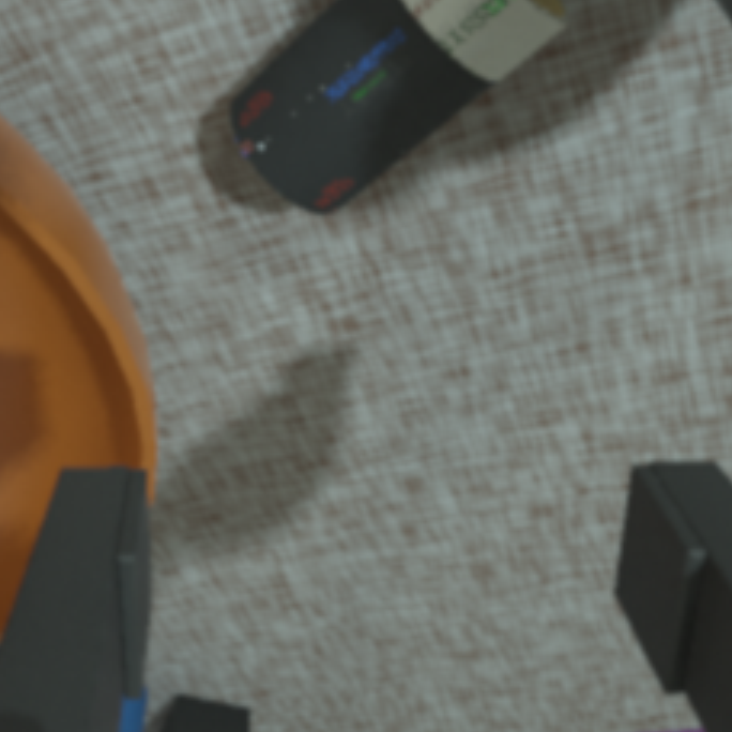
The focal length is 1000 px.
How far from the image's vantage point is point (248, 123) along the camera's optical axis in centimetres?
19.2

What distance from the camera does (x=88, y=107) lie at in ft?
0.708

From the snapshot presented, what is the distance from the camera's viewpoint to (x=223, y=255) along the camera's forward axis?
0.249 meters

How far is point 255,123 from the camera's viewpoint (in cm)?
19.1

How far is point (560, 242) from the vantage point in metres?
0.249

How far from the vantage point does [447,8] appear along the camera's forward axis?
0.555 feet

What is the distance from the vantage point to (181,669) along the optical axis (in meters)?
0.395

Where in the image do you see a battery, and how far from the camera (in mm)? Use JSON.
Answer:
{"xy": [396, 56], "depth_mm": 175}

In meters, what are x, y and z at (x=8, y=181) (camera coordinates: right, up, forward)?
(-0.059, 0.031, 0.157)

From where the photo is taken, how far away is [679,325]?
27.0 cm
